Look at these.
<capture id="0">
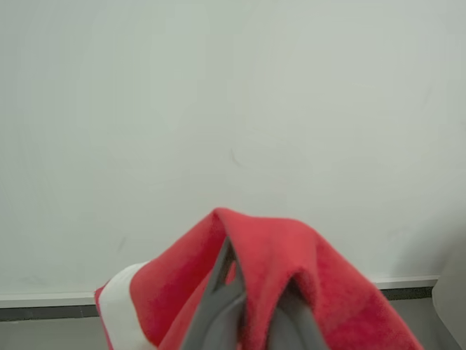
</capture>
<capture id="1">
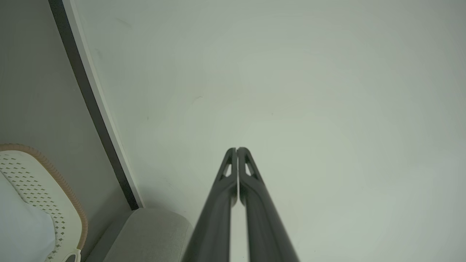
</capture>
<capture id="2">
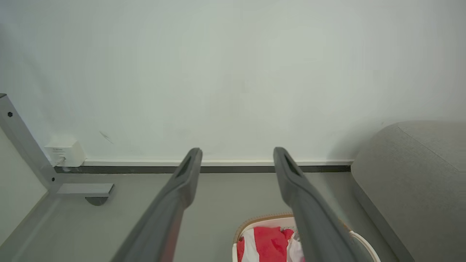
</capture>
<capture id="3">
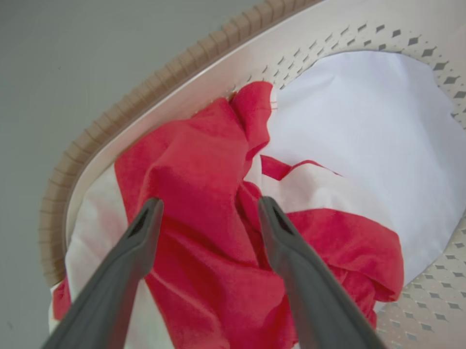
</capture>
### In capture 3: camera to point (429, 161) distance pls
approximately 21.2 cm

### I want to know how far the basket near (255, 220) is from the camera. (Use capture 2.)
approximately 43.5 cm

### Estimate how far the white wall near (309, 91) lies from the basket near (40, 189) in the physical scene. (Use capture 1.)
approximately 71.5 cm

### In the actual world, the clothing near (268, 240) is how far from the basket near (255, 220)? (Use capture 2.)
approximately 5.4 cm

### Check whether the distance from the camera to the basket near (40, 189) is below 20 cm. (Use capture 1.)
no

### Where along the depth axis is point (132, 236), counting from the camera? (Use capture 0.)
approximately 65.0 cm

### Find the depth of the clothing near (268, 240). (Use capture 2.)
approximately 39.4 cm

